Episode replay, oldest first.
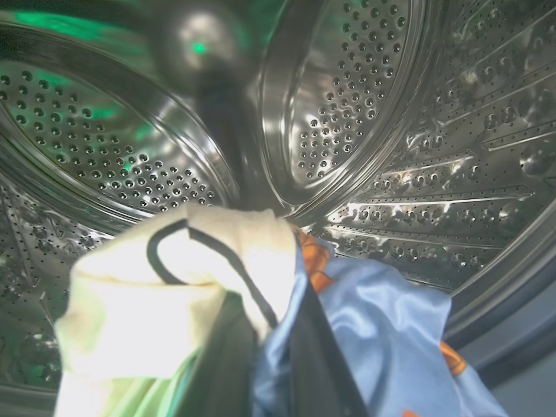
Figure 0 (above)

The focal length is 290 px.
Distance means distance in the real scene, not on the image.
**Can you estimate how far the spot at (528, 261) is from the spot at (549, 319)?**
26 mm

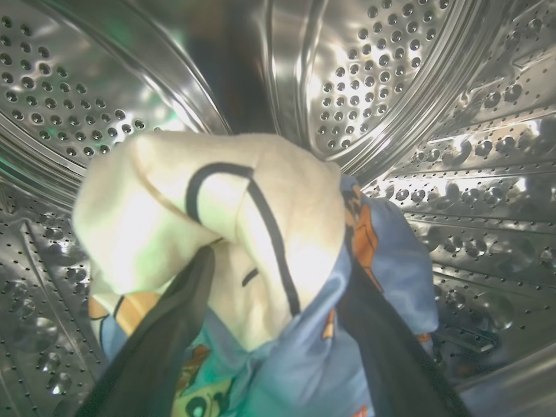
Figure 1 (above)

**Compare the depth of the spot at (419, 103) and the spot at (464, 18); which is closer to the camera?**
the spot at (464, 18)

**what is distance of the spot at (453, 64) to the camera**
238 mm

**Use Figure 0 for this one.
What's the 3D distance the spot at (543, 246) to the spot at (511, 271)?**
18 mm

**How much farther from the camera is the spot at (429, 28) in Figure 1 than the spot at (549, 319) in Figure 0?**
121 mm

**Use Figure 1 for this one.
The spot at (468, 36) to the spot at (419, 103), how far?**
61 mm

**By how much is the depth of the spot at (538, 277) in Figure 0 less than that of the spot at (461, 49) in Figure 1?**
109 mm

